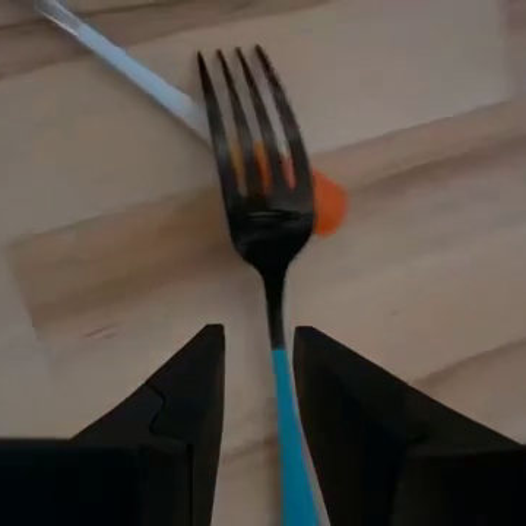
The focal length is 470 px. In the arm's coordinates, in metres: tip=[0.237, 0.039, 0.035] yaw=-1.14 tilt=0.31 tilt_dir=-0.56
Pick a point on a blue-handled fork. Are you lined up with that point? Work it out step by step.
Blue-handled fork: at (273, 278)
Where the gripper would land: (215, 299)
Gap right in the picture ≈ 0.017 m
Gap up in the picture ≈ 0.008 m
Picture right, in the arm's axes = (cos(yaw), sin(yaw)) = (cos(-1.14), sin(-1.14)) = (0.418, -0.909)
Picture up, in the arm's axes = (-sin(yaw), cos(yaw)) = (0.909, 0.418)
Move = gap right * picture right + gap up * picture up = 0.017 * (0.418, -0.909) + 0.008 * (0.909, 0.418) = (0.014, -0.012) m
Target = tip + move = (0.237, 0.039) + (0.014, -0.012) = (0.251, 0.027) m
Distance to move = sqrt(0.014^2 + (-0.012)^2) = 0.018 m
Lined up (within 0.02 m)? 0.018 < 0.02, so yes
